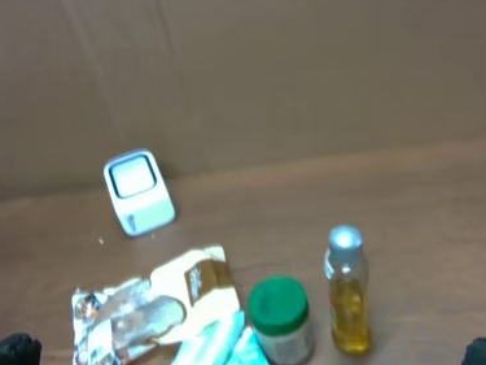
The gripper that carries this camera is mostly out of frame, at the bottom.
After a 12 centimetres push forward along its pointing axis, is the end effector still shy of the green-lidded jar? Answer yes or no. yes
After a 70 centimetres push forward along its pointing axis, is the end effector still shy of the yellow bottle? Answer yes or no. no
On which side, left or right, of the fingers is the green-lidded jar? right
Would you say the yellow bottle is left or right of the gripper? right
